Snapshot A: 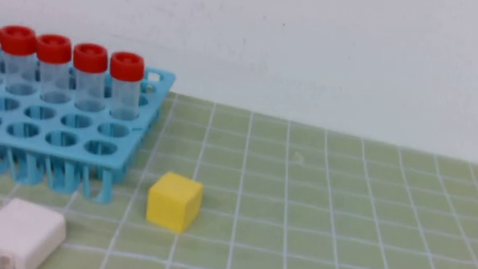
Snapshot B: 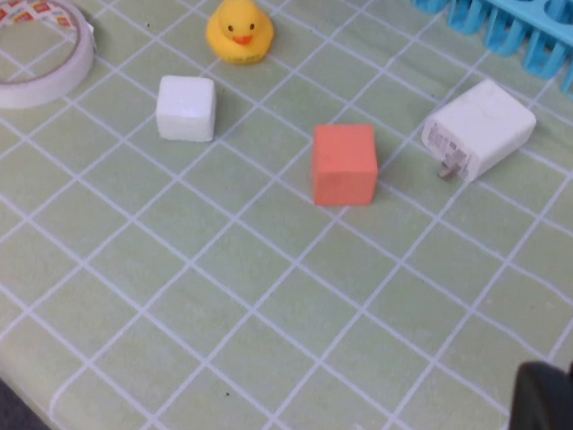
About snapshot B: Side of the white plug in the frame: right.
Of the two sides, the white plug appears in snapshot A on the left.
